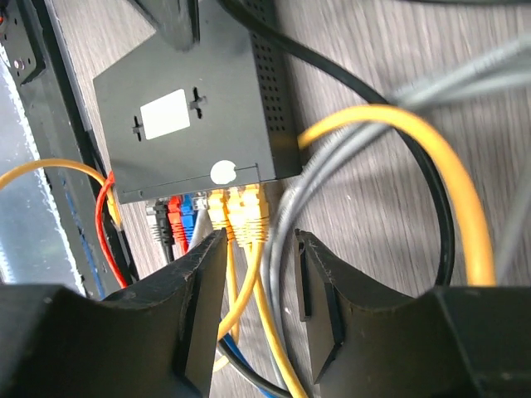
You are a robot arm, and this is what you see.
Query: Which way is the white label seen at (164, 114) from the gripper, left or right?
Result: left
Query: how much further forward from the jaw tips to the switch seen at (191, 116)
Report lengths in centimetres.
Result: 7.6 centimetres
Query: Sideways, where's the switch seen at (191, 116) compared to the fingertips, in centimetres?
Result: 4.2 centimetres left
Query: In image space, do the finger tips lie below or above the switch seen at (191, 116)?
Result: below
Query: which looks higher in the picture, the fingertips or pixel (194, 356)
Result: the fingertips
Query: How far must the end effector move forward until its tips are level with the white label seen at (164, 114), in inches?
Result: 3.5 inches
